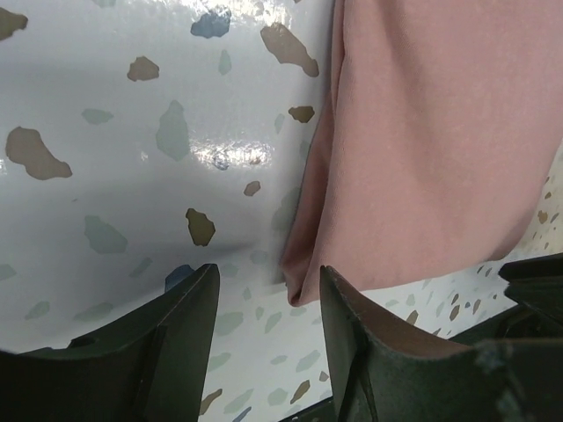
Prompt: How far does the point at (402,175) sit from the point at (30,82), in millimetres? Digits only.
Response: 154

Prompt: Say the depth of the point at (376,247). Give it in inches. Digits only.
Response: 7.0

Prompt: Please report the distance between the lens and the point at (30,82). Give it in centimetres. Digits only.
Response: 9.9

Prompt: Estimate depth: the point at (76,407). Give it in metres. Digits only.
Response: 0.051

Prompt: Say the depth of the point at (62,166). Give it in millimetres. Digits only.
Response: 111

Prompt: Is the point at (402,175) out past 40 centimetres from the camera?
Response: Nope.

